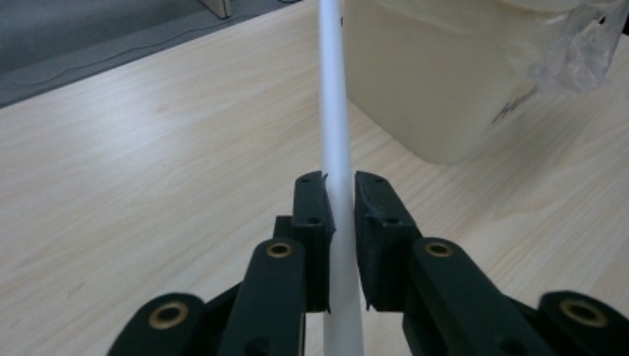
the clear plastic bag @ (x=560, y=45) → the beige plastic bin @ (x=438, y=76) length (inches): 2.6
